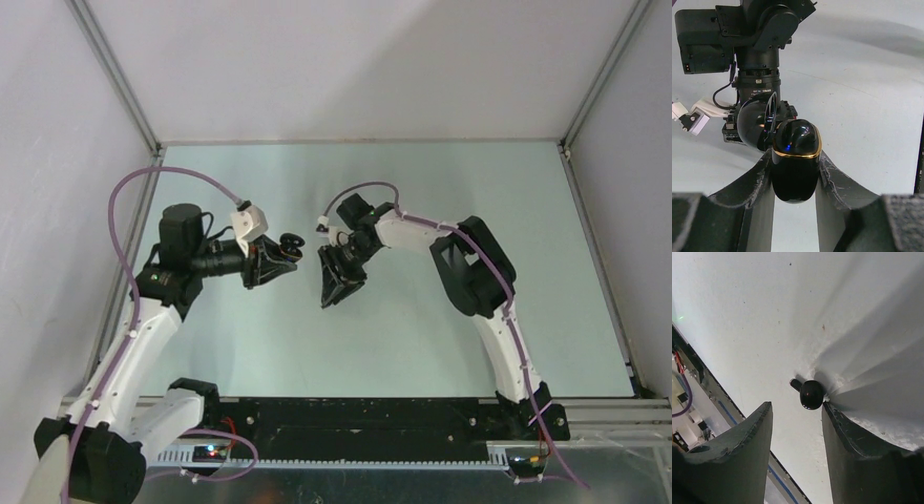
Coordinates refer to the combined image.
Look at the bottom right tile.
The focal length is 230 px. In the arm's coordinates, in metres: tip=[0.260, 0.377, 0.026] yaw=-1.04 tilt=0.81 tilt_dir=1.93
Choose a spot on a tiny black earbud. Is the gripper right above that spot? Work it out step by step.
Tiny black earbud: at (811, 394)
Where the gripper would land: (799, 403)
Offset right in the picture ≈ 0.007 m
Offset up in the picture ≈ 0.012 m
Picture right, in the arm's axes = (cos(yaw), sin(yaw)) = (cos(-1.04), sin(-1.04)) = (0.506, -0.862)
Picture up, in the arm's axes = (-sin(yaw), cos(yaw)) = (0.862, 0.506)
Move = offset right * picture right + offset up * picture up = 0.007 * (0.506, -0.862) + 0.012 * (0.862, 0.506) = (0.014, 0.000) m
Goal = tip + move = (0.260, 0.377) + (0.014, 0.000) = (0.274, 0.377) m
Distance to move = sqrt(0.014^2 + 0.000^2) = 0.014 m
Lined up (within 0.02 m)? 0.014 < 0.02, so yes
